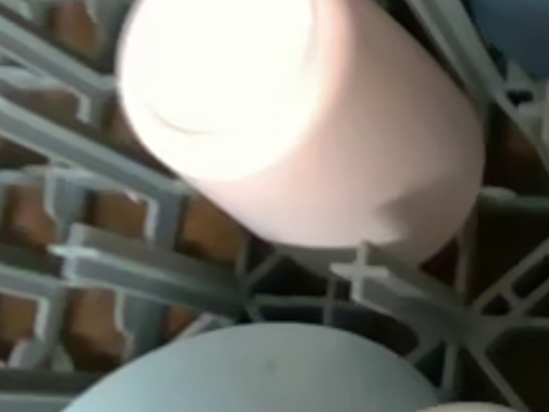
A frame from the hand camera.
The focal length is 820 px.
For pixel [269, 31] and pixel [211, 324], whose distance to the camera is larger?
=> Pixel [211, 324]
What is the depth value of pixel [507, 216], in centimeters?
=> 24.6 centimetres
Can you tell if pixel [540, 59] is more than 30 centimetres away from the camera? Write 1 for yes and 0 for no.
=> 0
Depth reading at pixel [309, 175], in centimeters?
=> 18.7 centimetres
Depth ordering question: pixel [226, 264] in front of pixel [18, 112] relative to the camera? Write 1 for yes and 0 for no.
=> 0
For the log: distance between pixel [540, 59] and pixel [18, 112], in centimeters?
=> 14.2 centimetres
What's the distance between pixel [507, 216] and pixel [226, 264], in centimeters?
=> 9.9 centimetres
